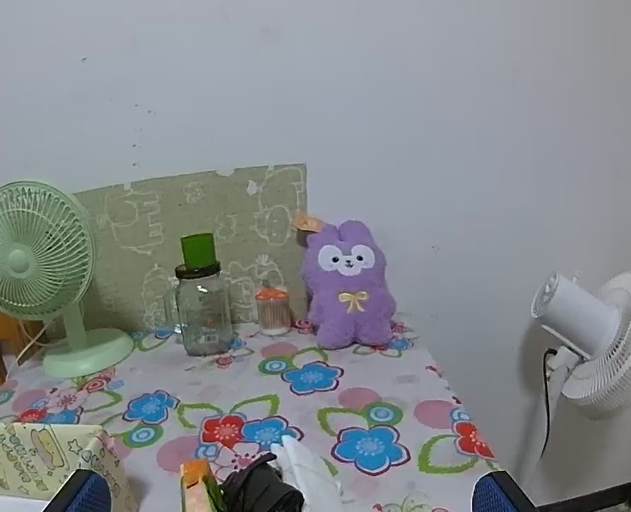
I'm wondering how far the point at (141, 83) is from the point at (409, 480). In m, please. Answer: About 0.751 m.
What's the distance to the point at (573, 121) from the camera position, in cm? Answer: About 77.3 cm.
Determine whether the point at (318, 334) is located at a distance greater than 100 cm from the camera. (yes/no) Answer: No.
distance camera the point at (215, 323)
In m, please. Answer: About 0.668 m.
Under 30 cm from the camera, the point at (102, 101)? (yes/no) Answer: No.
